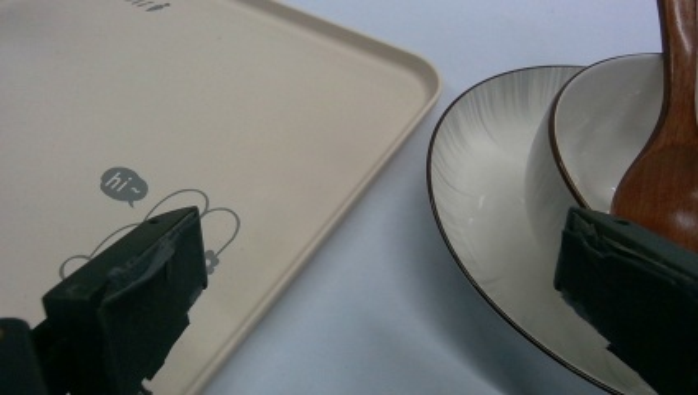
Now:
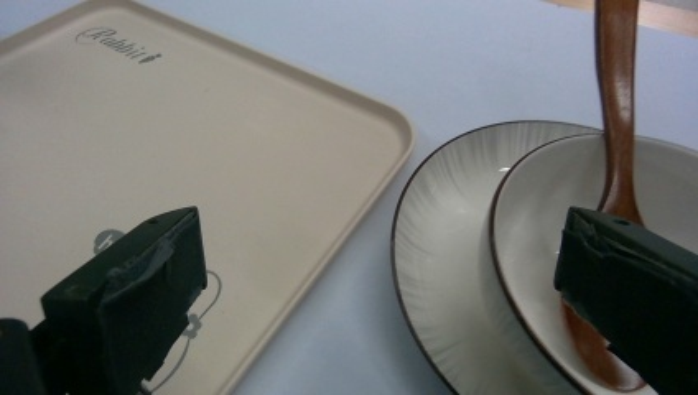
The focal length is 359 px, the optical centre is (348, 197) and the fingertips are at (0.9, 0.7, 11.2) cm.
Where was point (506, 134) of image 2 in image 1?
[538, 78]
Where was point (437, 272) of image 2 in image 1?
[474, 212]
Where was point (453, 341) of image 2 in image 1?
[498, 275]
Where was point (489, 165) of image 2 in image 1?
[520, 109]
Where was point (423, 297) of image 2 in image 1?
[464, 233]
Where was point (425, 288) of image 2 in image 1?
[465, 226]
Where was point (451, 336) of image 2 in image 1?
[497, 270]
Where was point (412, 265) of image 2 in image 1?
[450, 204]
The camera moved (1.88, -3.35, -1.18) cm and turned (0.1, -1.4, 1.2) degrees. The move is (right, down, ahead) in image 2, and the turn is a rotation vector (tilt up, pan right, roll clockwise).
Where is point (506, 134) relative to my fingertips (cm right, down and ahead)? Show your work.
In image 1: (538, 78)
Lens distortion: small
Corrected for the turn = (538, 78) rotated by (-0.1, 1.4, -1.2) degrees = (547, 73)
Shift in y = 73 - 134 = -61 px
Pixels from centre = 73 - 197 = -124 px
Depth = (focal length · move down - pixels from centre · move ahead) / shift = (359 · (-3.35) - (-124) · (-1.18)) / (-61) = (-1202.65 - 146.32) / (-61) = -1348.97 / (-61) = 22.1 cm
Right of the camera = (x - centre x) · depth / focal length = (506 - 348) · 22.1 / 359 = 9.7 cm
Down from the camera = (y - centre y) · depth / focal length = (134 - 197) · 22.1 / 359 = -3.9 cm
Offset = (right, down, depth) - fingertips = (9.7, -3.9, 22.1) - (0.9, 0.7, 11.2) = (8.8, -4.6, 10.9) cm
Between the fingers? no
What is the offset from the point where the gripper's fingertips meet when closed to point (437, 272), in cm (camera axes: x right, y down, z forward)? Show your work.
In image 1: (474, 212)
Lens distortion: small
Corrected for the turn = (474, 212) rotated by (-0.1, 1.4, -1.2) degrees = (484, 210)
Shift in y = 210 - 272 = -62 px
Pixels from centre = 210 - 197 = 13 px
Depth = (focal length · move down - pixels from centre · move ahead) / shift = (359 · (-3.35) - 13 · (-1.18)) / (-62) = (-1202.65 - (-15.34)) / (-62) = -1187.31 / (-62) = 19.2 cm
Right of the camera = (x - centre x) · depth / focal length = (437 - 348) · 19.2 / 359 = 4.8 cm
Down from the camera = (y - centre y) · depth / focal length = (272 - 197) · 19.2 / 359 = 4.0 cm
Offset = (right, down, depth) - fingertips = (4.8, 4.0, 19.2) - (0.9, 0.7, 11.2) = (3.9, 3.3, 8.0) cm
Between the fingers? no
